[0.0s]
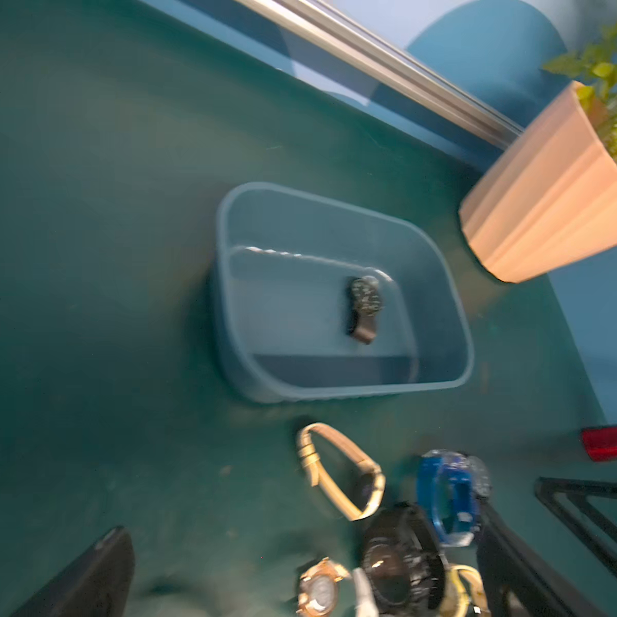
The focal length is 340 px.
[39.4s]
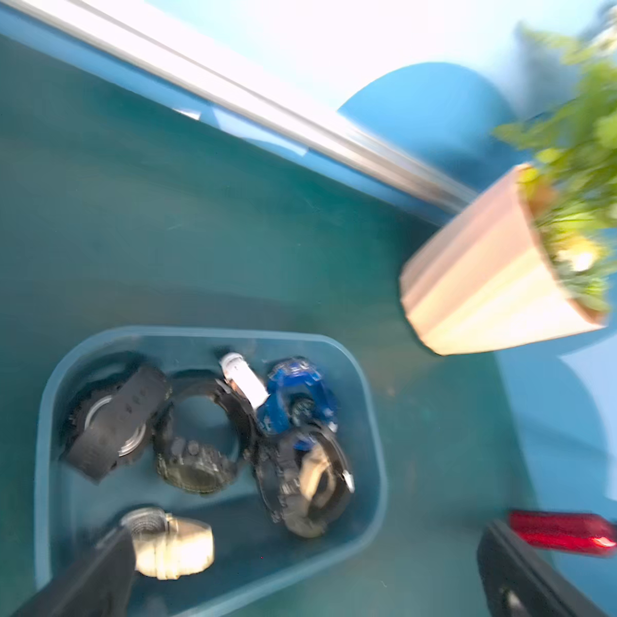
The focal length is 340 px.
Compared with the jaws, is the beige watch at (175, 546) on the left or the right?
left
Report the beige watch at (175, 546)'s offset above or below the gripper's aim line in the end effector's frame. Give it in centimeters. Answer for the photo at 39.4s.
down by 11.1
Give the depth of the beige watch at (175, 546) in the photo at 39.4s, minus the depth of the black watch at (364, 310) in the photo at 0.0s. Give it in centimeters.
-13.4
